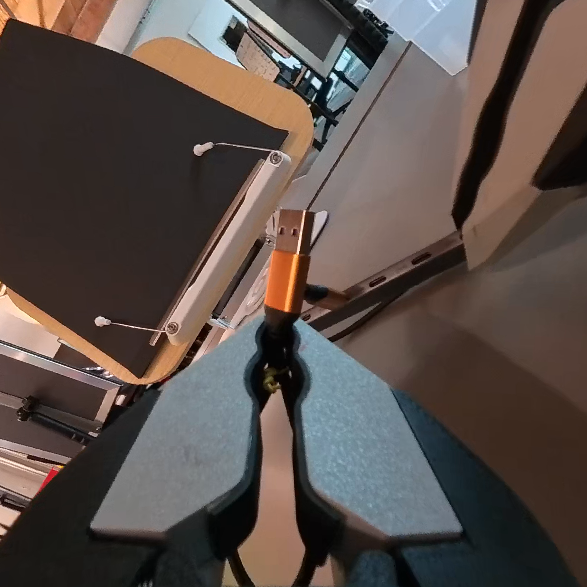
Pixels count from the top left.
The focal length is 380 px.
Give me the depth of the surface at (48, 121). 48.0 cm, roughly.
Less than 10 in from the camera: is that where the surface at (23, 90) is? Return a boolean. False
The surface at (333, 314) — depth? The camera is 19.4 cm from the surface at (333, 314).
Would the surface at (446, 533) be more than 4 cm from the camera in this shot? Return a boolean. True
